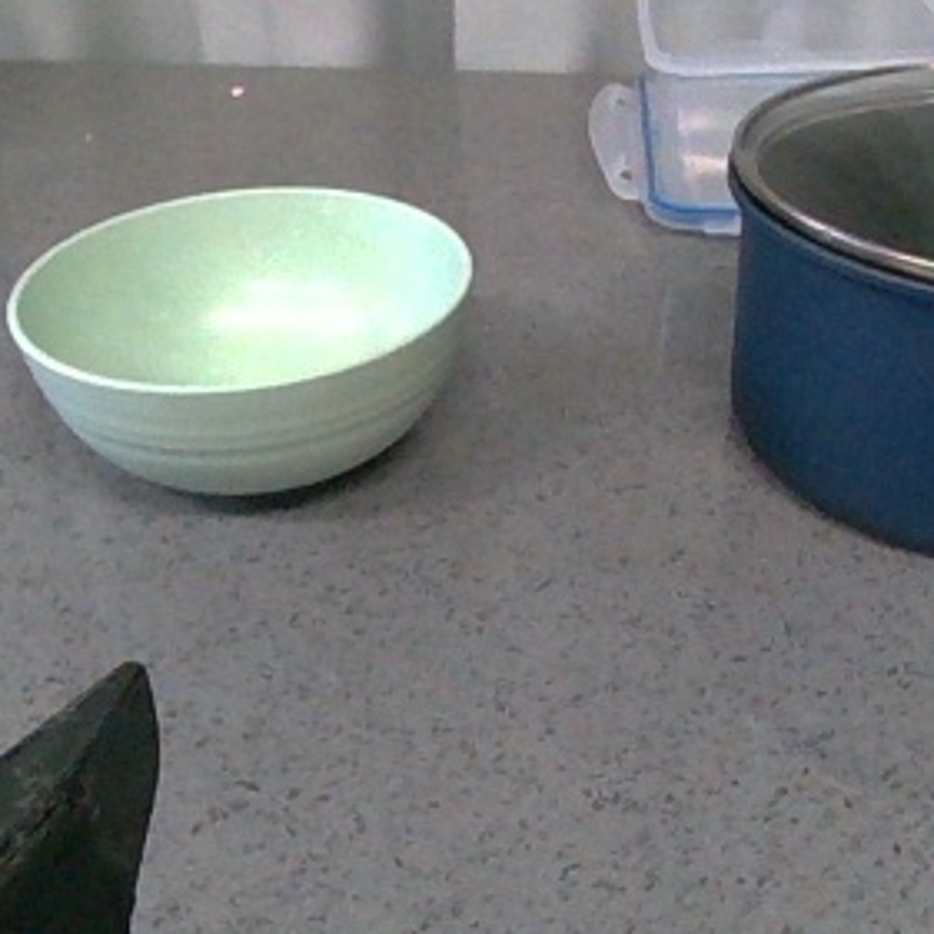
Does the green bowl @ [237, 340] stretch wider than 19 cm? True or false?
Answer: false
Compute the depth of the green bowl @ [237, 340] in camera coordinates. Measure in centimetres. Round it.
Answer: 45 cm.
